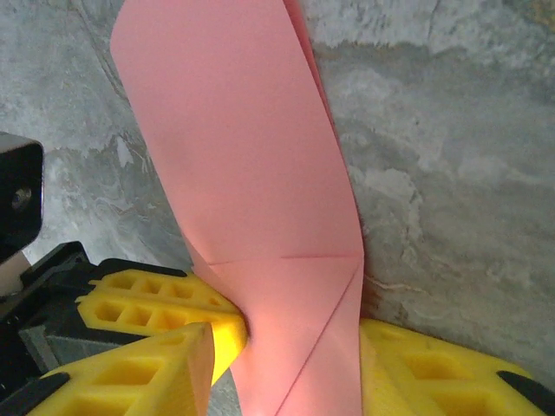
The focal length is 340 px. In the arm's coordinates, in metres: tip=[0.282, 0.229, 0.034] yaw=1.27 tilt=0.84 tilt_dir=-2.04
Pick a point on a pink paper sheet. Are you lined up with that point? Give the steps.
Pink paper sheet: at (224, 90)
Spot straight below the gripper: (326, 308)
Error right in the picture ≈ -0.042 m
Error up in the picture ≈ 0.065 m
Picture right, in the arm's axes = (cos(yaw), sin(yaw)) = (cos(1.27), sin(1.27)) = (0.296, 0.955)
Picture up, in the arm's axes = (-sin(yaw), cos(yaw)) = (-0.955, 0.296)
Move = error right · picture right + error up · picture up = -0.042 · (0.296, 0.955) + 0.065 · (-0.955, 0.296) = (-0.075, -0.021) m
Goal = tip + move = (0.282, 0.229) + (-0.075, -0.021) = (0.207, 0.208) m
Length of the move = √((-0.075)² + (-0.021)²) = 0.078 m
Lined up (within 0.02 m)? 0.078 ≥ 0.02, so no
